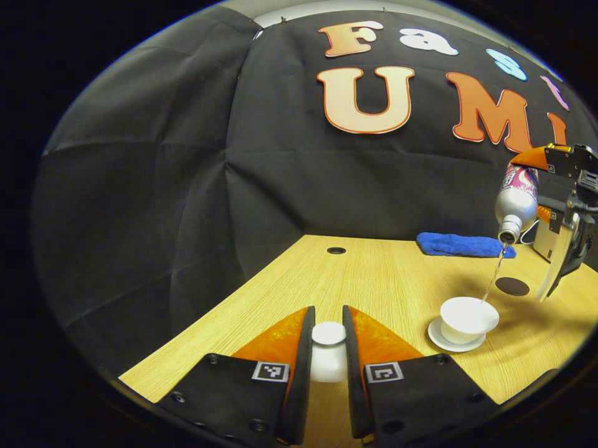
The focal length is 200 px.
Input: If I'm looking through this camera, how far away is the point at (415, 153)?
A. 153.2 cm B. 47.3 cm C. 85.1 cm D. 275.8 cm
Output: B
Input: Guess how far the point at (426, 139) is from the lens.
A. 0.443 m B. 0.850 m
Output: A
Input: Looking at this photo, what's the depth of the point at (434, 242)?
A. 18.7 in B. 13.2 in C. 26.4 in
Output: A
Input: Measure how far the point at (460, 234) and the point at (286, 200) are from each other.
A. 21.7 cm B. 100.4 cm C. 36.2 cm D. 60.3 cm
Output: D
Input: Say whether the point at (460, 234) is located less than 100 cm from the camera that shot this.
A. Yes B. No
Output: A
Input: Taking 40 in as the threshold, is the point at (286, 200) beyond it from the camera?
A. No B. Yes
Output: A
